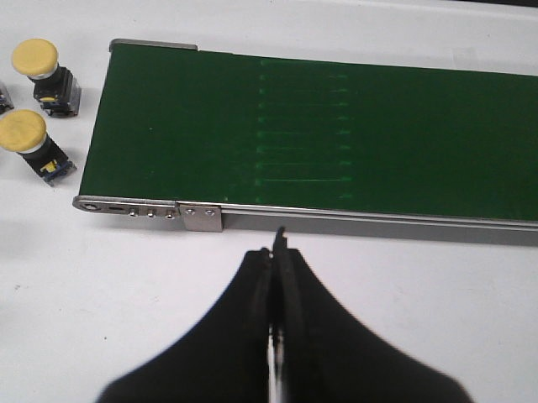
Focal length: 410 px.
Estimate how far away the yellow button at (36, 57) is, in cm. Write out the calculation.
Real span ≈ 3.7 cm
Opposite edges: (12, 57), (57, 57)
Span in pixels = 57 - 12 = 45 px
Depth = focal length × real span / span in pixels = 410 × 3.7 / 45 = 33.7 cm
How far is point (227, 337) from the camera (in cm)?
6.6
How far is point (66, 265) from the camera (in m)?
0.367
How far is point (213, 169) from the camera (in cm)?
33.8
